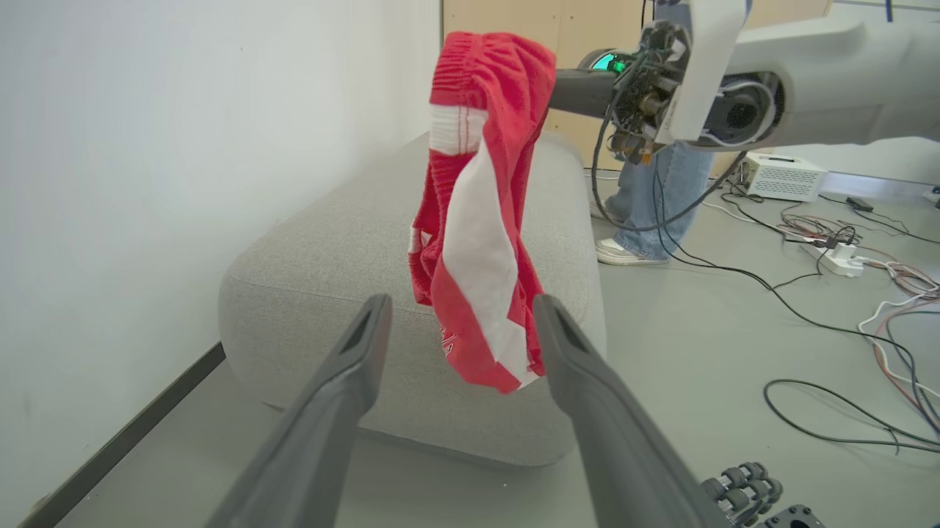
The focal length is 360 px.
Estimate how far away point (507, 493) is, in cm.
57.3
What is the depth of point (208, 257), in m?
0.743
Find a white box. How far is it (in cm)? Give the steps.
Pixel: (781, 176)
Endpoints: (781, 199), (787, 156)
Apparent span = √((787 - 781)² + (199 - 156)²) = 43 px
True span ≈ 21.8 cm
Distance from the camera = focal length · true span / apparent span = 360 · 21.8 / 43 = 182.5 cm
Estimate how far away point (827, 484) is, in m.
0.564
